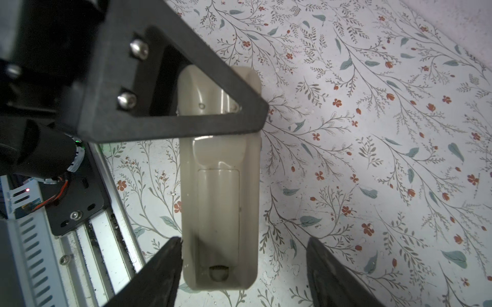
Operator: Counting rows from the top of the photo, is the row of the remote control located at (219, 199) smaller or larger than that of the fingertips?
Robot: smaller
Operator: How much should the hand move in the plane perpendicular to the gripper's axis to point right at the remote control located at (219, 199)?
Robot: 1.2cm to the left, 2.2cm up
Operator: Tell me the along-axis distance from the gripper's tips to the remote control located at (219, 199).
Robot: 1.2cm
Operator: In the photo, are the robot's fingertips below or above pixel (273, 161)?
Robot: below
